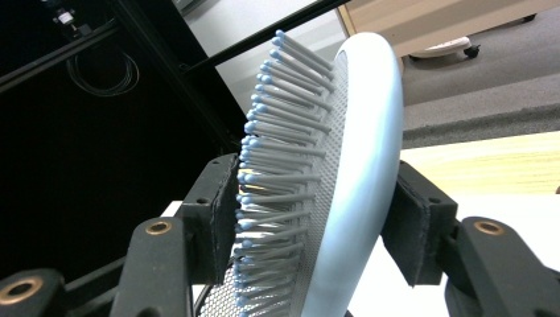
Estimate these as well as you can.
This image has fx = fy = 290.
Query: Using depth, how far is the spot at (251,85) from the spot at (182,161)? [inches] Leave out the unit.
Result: 21.5
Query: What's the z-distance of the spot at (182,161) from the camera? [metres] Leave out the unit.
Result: 1.459
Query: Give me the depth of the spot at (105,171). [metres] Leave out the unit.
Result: 1.219
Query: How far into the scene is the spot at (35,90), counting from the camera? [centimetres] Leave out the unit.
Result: 105.8
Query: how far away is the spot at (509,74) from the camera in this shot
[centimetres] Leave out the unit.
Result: 126.8
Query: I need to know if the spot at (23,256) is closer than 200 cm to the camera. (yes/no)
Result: yes
